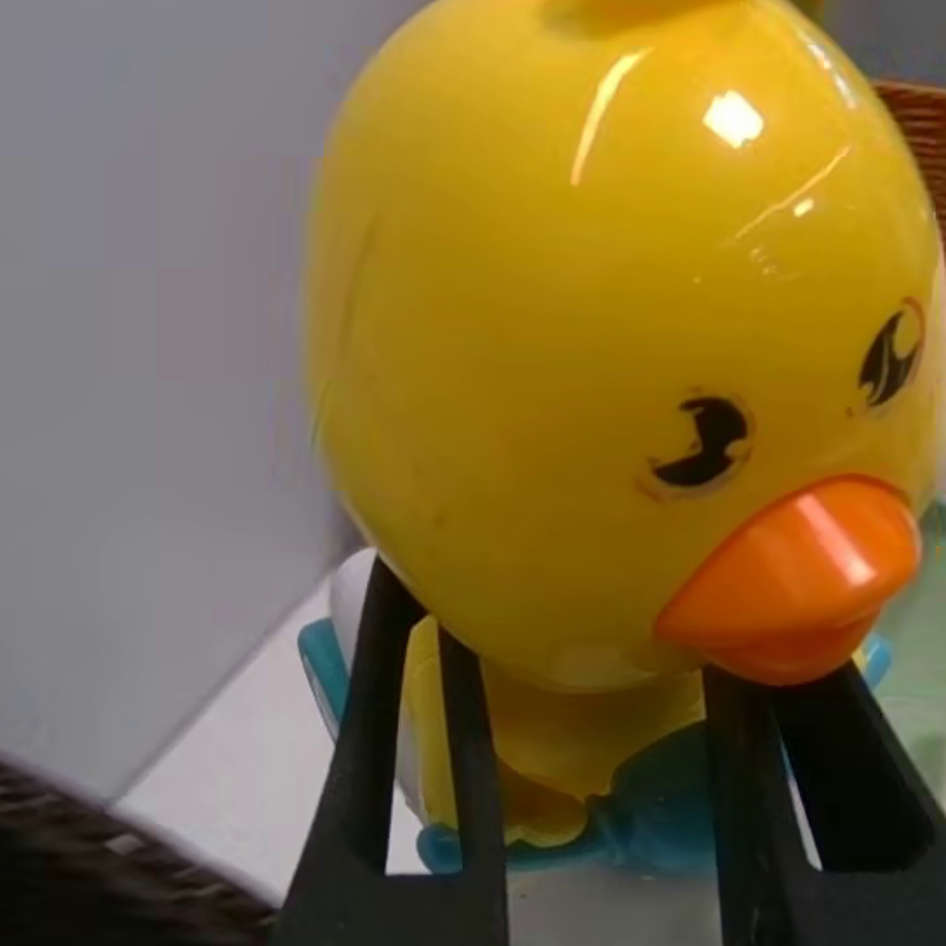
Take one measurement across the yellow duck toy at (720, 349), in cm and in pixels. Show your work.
Real span ≈ 6.1 cm
Endpoints: (324, 459), (944, 287)
Span in pixels = sqrt((944 - 324)^2 + (459 - 287)^2) = 643 px
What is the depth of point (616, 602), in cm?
10.3
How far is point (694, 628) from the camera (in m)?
0.101
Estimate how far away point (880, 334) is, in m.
0.094
